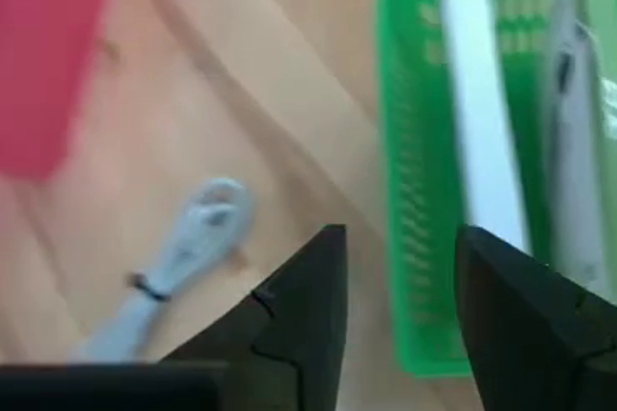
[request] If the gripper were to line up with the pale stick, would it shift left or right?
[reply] right
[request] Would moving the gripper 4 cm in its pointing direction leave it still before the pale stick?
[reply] yep
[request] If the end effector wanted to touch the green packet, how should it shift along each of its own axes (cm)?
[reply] 6 to the right, 0 up and 6 forward
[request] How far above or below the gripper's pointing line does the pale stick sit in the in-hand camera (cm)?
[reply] 1 up
